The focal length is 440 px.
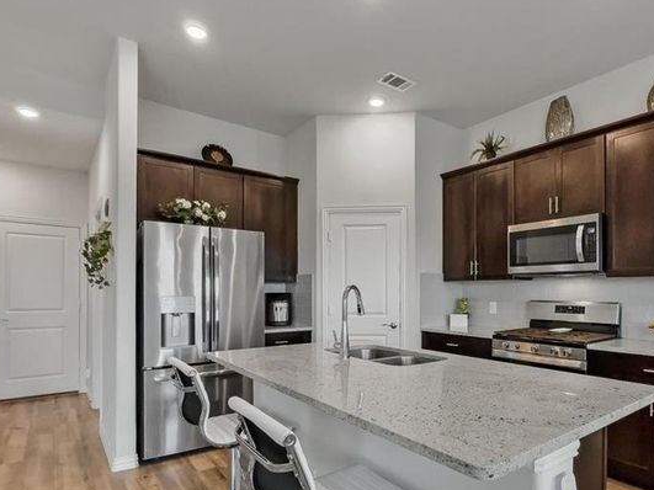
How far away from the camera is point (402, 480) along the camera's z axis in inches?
54.4

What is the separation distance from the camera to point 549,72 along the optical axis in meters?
3.37

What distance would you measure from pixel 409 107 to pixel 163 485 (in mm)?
3596

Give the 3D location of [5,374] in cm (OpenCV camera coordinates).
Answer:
(-346, 145, 519)

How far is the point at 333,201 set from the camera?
4.29m

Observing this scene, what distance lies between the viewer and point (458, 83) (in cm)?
363

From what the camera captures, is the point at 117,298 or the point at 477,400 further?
the point at 117,298

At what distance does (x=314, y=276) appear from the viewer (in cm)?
428

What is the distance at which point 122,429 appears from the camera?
314cm

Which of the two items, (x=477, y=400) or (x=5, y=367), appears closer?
(x=477, y=400)

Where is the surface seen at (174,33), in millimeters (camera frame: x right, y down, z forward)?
(-988, -1395, 3240)

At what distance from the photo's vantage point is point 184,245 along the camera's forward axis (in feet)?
11.4

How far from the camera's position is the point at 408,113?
167 inches

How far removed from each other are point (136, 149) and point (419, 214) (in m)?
2.40

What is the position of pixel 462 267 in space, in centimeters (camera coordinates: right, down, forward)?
(130, 22, 403)

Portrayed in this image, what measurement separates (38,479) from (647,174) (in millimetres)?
4458

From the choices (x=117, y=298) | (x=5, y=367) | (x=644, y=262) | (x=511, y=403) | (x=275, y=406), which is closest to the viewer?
(x=511, y=403)

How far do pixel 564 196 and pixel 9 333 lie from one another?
19.1 ft

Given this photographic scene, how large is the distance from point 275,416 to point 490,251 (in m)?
2.47

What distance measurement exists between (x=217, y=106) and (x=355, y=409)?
3.78 meters

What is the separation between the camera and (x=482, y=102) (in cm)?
397

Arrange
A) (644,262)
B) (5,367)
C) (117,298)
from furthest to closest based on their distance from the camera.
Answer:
(5,367) > (117,298) > (644,262)

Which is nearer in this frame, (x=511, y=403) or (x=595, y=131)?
(x=511, y=403)
